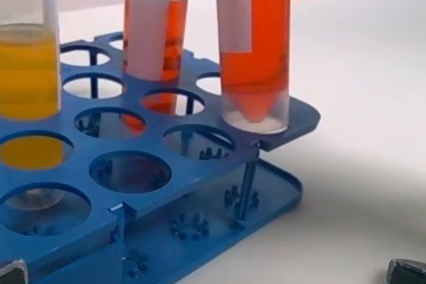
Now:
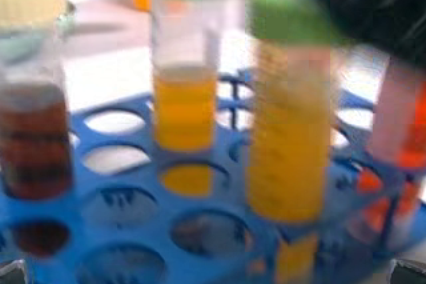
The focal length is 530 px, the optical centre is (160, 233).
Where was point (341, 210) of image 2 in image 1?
[197, 179]
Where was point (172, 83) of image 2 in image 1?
[5, 44]
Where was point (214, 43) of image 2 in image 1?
out of view
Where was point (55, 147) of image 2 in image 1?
out of view
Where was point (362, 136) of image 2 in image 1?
[220, 103]
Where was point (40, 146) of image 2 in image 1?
out of view
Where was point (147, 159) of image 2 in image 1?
out of view
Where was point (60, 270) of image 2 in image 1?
out of view
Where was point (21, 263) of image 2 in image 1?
on the gripper
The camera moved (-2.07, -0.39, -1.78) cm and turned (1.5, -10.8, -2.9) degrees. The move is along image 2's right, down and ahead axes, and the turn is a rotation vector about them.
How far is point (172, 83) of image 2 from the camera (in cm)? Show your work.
In image 1: (5, 44)
Lens distortion: small
With the camera's turn undone = (5, 44) rotated by (-1.5, 10.8, 2.9) degrees = (119, 61)
Disparity in x = 119 - 172 = -53 px
Pixels from centre = 119 - 160 = -41 px
Depth = (focal length × move right - pixels from centre × move ahead) / disparity = (530 × (-2.07) - (-41) × (-1.78)) / (-53) = (-1097.1 - 72.98) / (-53) = -1170.08 / (-53) = 22.1 cm
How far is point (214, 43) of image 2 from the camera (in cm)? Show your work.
In image 1: out of view, so can't triangulate
Estimated depth ≈ 20.5 cm
